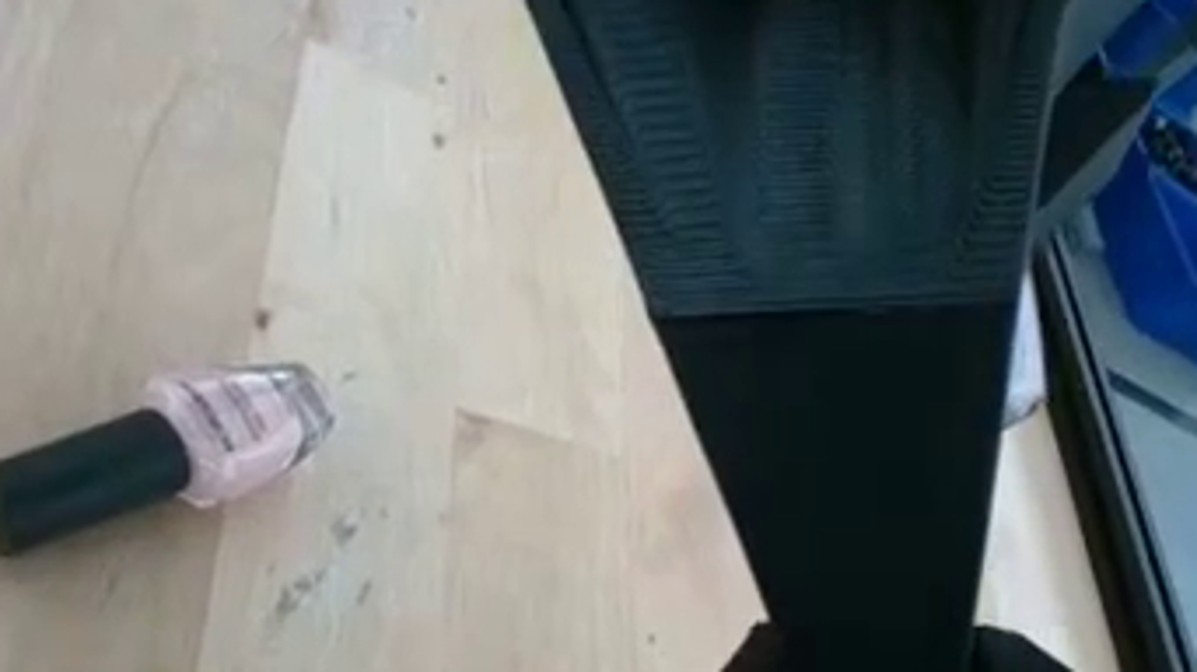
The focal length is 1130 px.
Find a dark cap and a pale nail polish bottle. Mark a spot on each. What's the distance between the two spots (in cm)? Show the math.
Dark cap: at (110, 470), depth ≈ 18.6 cm
Pale nail polish bottle: at (236, 421), depth ≈ 20.1 cm
Difference across the image ≈ 1.6 cm
Depth difference = 20.1 − 18.6 = 1.5 cm
Total distance = √(difference across the image² + depth difference²) = √(1.6² + 1.5²) = 2.2 cm
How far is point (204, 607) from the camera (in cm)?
19.9
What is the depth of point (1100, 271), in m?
2.968
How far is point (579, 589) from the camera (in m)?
0.256
